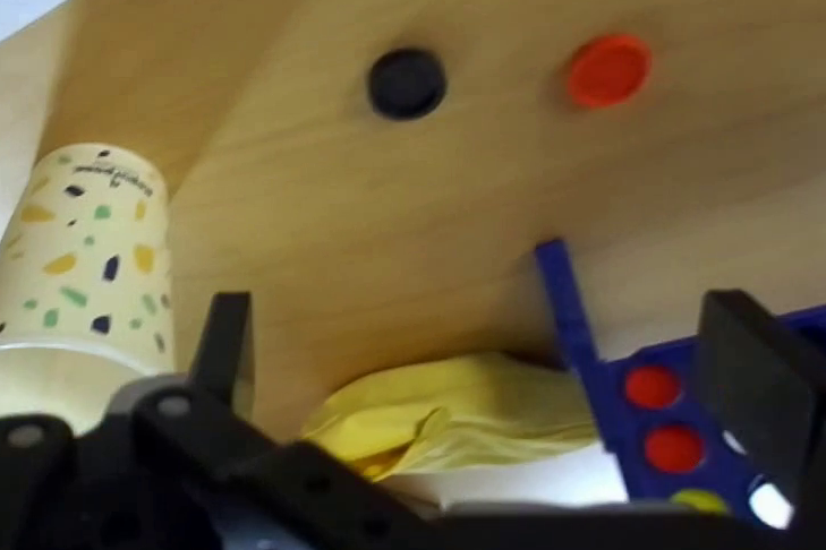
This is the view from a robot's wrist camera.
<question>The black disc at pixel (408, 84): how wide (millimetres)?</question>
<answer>31 mm</answer>
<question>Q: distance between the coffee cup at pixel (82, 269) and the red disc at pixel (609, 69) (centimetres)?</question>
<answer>21 cm</answer>
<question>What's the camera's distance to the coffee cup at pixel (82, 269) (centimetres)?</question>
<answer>30 cm</answer>
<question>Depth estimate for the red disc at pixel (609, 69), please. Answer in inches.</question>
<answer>13 in</answer>
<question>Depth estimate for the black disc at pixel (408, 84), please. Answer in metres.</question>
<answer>0.32 m</answer>
